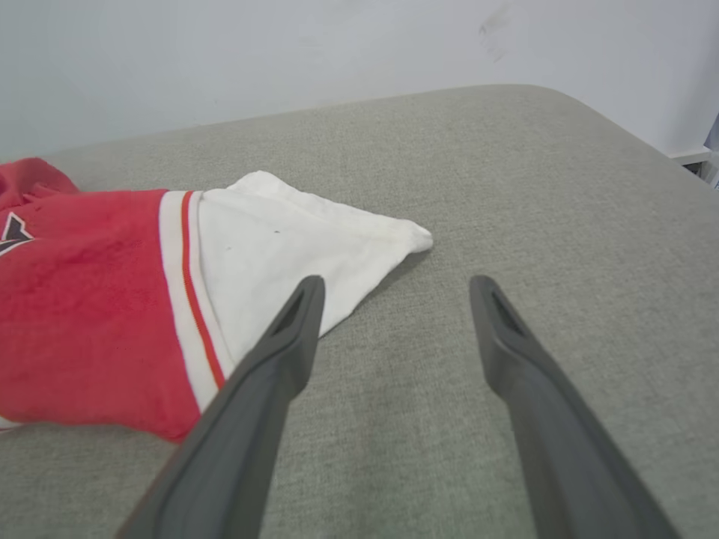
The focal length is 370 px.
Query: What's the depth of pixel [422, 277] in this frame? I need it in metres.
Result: roughly 0.181 metres
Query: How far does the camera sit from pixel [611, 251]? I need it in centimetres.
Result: roughly 18.0 centimetres
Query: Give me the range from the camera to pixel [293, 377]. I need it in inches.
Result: roughly 3.3 inches
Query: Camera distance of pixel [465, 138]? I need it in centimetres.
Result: roughly 28.0 centimetres
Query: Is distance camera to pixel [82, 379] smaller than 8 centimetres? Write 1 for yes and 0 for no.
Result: 0
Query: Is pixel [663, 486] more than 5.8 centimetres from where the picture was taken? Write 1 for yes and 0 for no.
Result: 1
